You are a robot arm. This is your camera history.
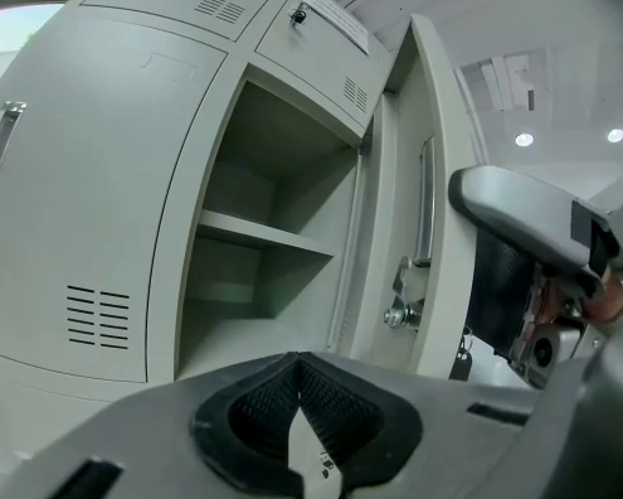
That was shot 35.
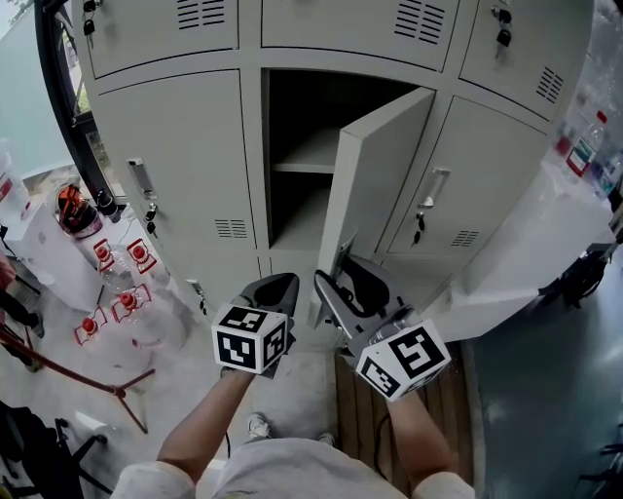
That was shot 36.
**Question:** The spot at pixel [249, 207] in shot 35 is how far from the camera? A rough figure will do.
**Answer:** 61 cm

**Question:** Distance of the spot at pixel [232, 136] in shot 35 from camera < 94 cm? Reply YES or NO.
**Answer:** YES

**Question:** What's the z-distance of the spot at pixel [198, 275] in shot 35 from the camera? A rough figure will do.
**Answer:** 52 cm

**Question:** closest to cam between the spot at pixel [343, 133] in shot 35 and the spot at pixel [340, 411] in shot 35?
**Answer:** the spot at pixel [340, 411] in shot 35

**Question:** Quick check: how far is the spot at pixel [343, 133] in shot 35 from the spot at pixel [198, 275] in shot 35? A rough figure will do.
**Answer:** 53 cm

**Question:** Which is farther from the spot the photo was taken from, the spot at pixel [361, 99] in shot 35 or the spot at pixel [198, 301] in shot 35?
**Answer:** the spot at pixel [198, 301] in shot 35

